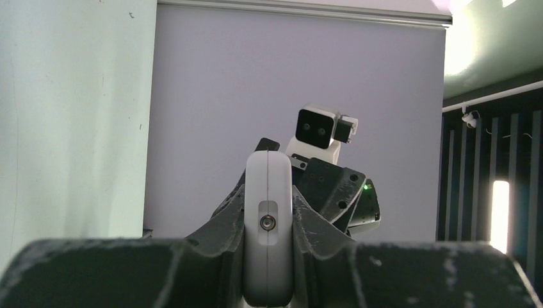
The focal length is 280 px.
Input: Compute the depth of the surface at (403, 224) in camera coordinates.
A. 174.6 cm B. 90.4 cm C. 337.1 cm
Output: B.
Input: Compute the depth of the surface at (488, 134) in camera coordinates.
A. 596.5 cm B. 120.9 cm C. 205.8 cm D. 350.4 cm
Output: C.
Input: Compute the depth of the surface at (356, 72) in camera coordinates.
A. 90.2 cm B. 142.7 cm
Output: A.
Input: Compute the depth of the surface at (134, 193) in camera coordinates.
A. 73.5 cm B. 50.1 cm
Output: A.
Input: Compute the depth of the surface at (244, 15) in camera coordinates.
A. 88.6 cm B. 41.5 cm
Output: A.
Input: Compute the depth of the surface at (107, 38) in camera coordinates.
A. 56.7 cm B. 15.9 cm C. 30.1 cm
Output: A.
